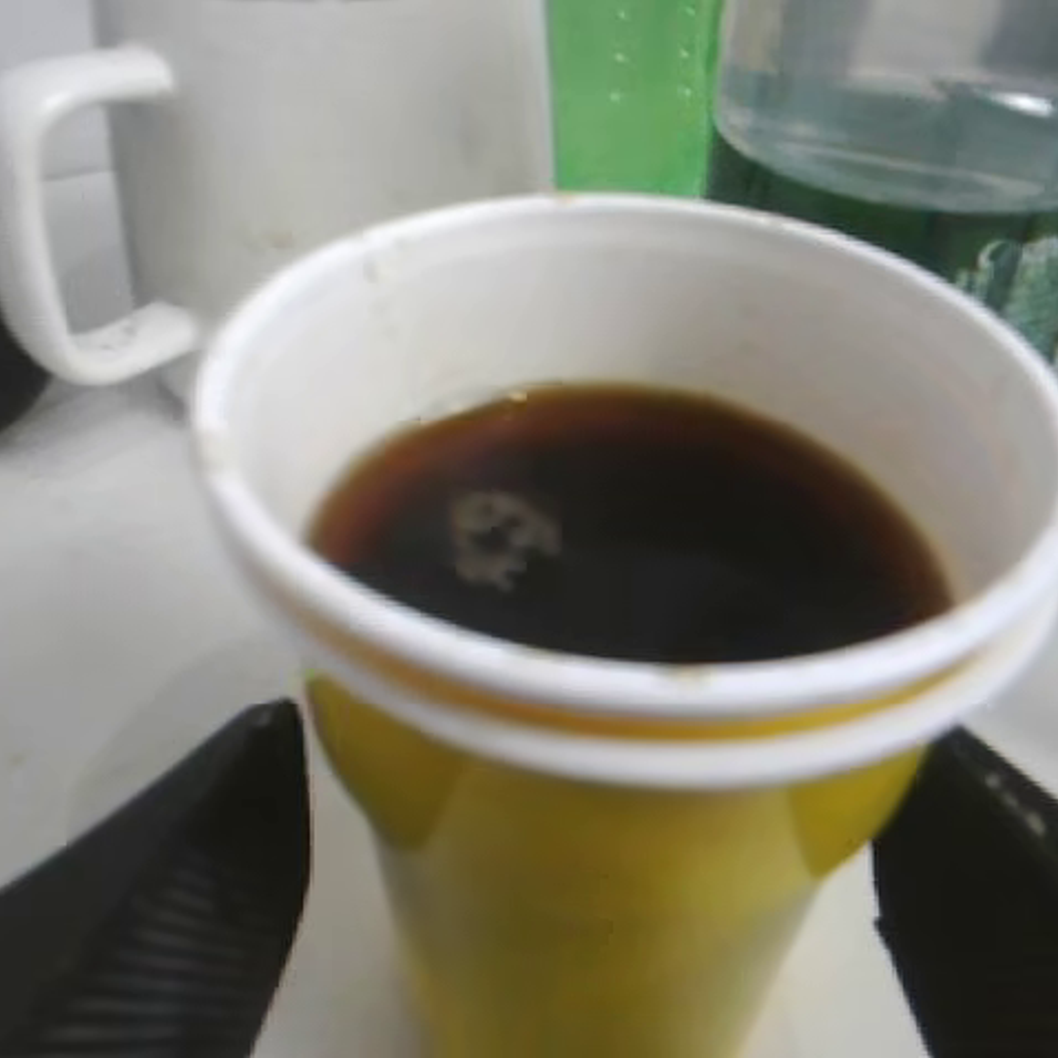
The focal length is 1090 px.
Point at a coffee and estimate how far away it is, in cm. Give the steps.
Pixel: (638, 525)
Opposite edges: (330, 493), (933, 554)
Apparent size = √((933 − 330)² + (554 − 493)²) = 606 px
Physical size ≈ 5.8 cm
Distance from the camera = focal length × physical size ÷ apparent size = 1090 × 5.8 ÷ 606 = 10.4 cm
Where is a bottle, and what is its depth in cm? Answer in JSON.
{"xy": [952, 129], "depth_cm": 13.6}
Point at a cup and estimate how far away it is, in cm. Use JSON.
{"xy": [609, 837], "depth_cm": 7.6}
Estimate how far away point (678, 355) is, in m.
0.119
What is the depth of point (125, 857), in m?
0.082
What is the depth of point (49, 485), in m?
0.208
